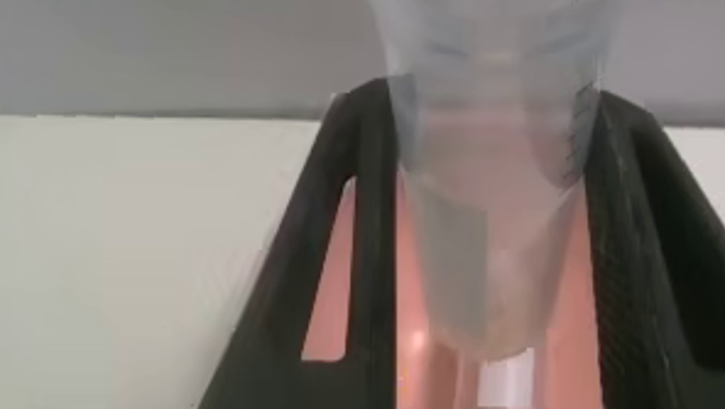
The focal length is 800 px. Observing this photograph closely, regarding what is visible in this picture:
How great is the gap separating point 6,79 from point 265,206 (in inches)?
4.89

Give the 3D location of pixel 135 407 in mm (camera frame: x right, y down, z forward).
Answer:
(-78, 70, 289)

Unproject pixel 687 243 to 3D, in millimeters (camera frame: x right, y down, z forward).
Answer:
(38, 5, 91)

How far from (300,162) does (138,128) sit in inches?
2.94

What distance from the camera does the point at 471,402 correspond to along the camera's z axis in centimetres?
24.0

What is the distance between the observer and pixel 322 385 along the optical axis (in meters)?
0.078

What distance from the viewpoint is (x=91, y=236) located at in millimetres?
328

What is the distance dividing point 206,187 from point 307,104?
0.055m

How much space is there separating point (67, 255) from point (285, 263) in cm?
25.4

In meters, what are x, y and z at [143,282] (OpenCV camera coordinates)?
(-0.083, 0.030, 0.315)

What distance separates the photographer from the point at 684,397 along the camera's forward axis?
0.074 meters

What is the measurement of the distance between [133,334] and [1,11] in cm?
13.4

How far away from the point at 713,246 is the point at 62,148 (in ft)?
1.032

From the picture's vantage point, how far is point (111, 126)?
358 millimetres

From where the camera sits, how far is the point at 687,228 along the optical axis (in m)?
0.092

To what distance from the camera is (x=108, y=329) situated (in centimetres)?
30.6

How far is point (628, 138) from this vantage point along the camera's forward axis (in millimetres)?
108

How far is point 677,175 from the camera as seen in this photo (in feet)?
0.322
